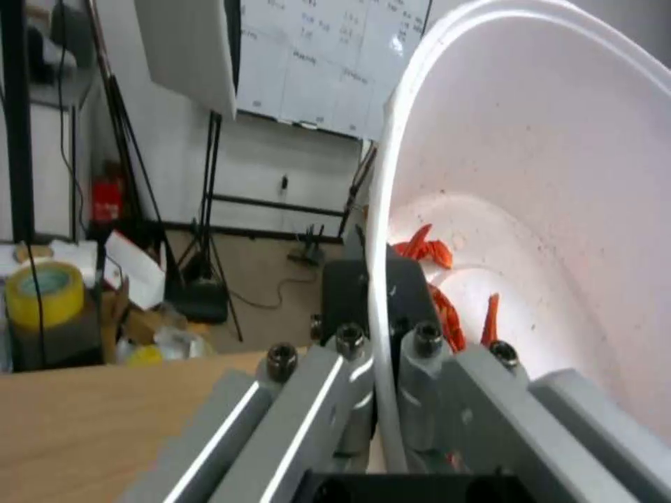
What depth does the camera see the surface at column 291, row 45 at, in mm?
2405
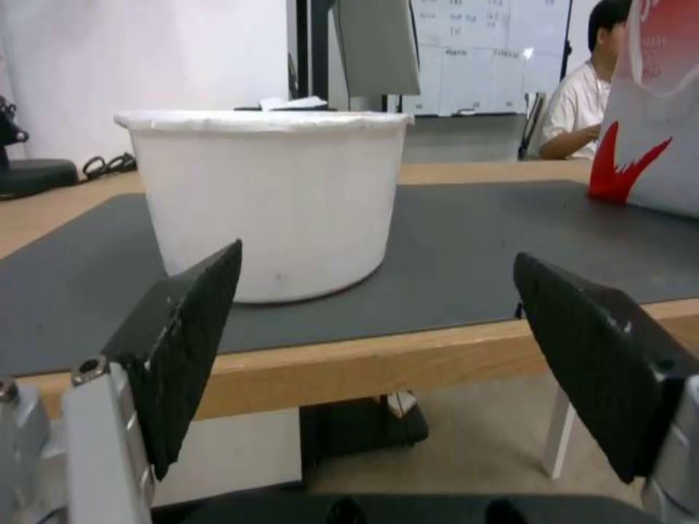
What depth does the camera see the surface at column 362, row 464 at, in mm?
1188
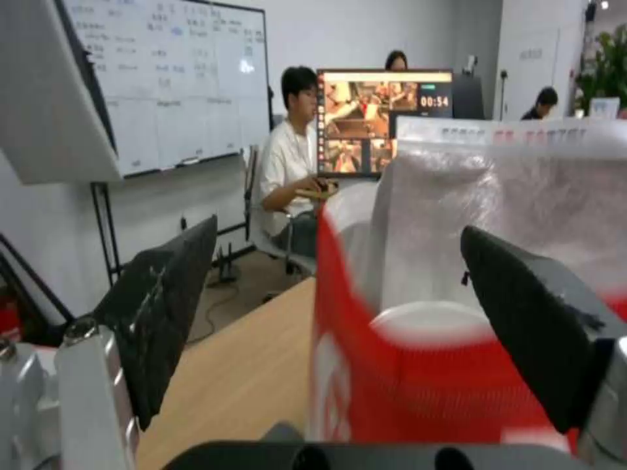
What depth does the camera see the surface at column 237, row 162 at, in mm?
3205
